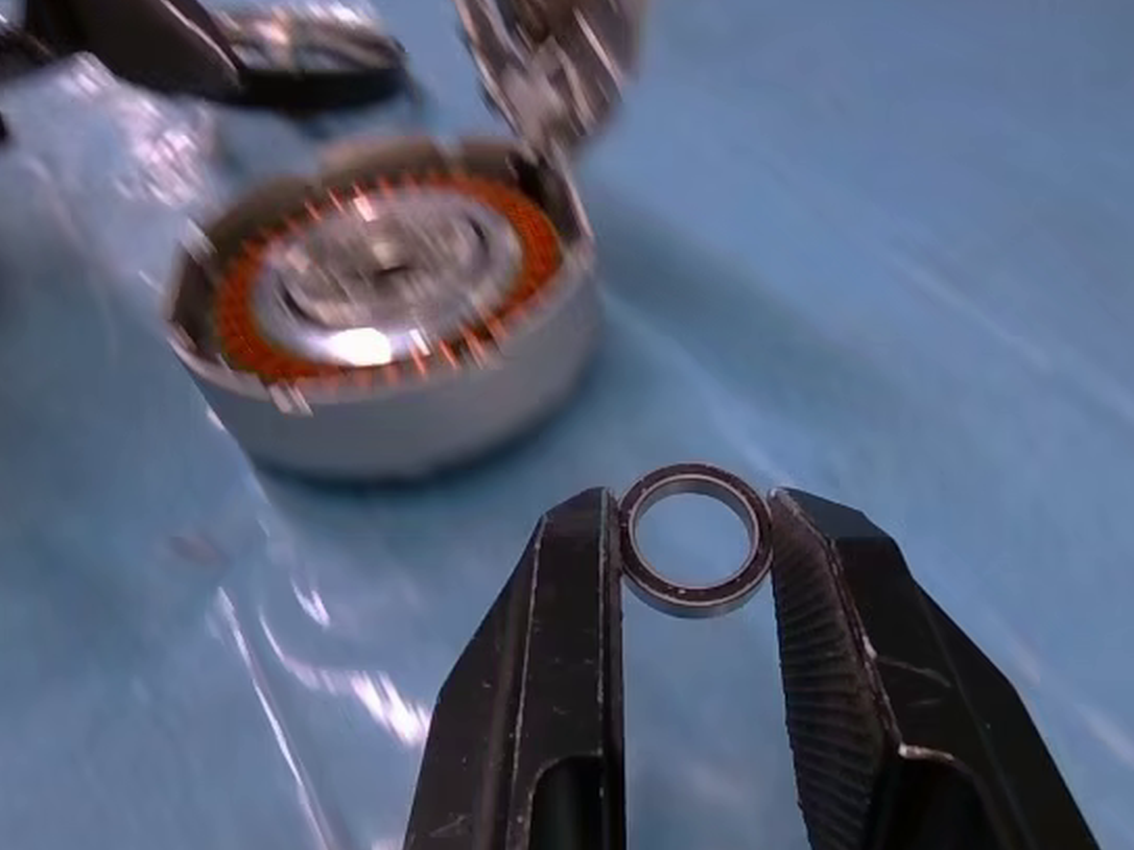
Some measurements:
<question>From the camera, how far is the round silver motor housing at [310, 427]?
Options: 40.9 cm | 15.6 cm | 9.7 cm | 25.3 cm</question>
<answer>15.6 cm</answer>
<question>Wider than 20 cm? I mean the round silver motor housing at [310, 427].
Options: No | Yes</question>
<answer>No</answer>
